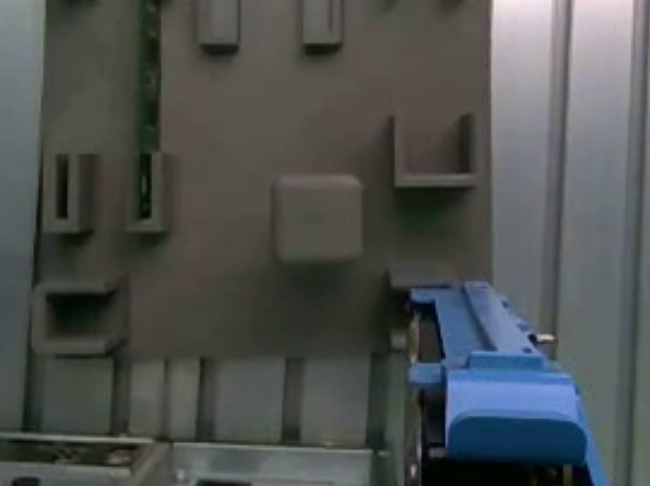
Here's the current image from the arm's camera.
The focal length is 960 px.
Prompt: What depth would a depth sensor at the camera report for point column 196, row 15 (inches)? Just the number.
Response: 17.3

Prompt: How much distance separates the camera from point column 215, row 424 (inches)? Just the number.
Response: 18.3

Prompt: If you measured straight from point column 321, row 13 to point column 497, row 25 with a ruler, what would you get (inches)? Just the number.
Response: 3.4

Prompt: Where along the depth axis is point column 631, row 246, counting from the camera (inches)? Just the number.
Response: 17.7

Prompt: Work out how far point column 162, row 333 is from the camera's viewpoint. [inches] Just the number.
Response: 17.9

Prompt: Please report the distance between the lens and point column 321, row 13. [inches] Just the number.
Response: 17.0

